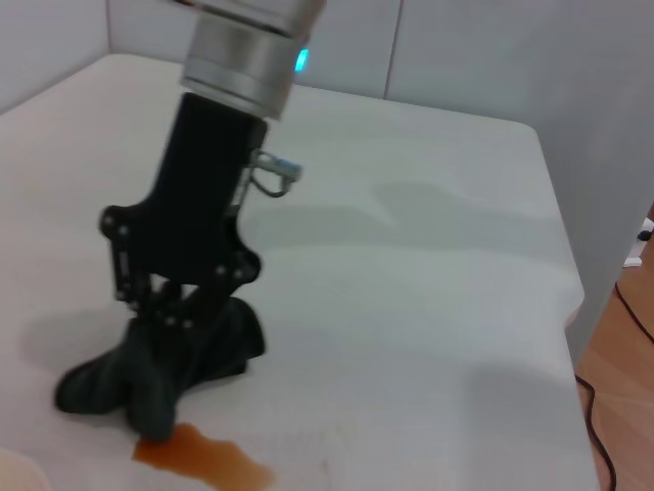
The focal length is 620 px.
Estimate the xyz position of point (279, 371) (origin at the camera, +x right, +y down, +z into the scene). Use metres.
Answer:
(-0.027, 0.080, 0.405)

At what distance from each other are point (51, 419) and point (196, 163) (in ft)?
0.559

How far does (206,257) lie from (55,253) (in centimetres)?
21.6

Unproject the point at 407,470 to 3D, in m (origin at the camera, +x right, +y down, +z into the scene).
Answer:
(0.049, 0.125, 0.353)

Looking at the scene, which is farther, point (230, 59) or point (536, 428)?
point (536, 428)

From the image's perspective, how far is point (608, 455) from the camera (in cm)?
133.1

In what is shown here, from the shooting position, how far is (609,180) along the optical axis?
2.833ft

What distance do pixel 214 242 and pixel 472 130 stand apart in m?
0.564

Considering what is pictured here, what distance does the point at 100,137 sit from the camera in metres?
0.656

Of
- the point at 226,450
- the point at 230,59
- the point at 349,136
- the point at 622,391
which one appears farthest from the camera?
the point at 622,391

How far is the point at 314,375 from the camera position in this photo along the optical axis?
406 mm

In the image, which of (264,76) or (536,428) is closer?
(264,76)

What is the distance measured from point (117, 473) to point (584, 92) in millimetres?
726

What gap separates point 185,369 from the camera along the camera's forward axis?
13.76 inches

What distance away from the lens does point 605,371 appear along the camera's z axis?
155.3cm

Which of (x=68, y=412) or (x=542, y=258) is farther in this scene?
(x=542, y=258)

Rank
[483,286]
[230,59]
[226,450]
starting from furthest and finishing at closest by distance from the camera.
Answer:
[483,286]
[226,450]
[230,59]

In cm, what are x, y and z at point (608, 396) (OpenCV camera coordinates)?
(67.9, 34.9, 148.1)

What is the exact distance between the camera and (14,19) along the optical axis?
2.171 ft

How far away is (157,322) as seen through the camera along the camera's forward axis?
0.340 meters

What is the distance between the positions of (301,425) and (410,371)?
0.089 m

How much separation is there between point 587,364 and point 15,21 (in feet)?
4.723

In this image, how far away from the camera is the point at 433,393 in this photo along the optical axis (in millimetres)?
406
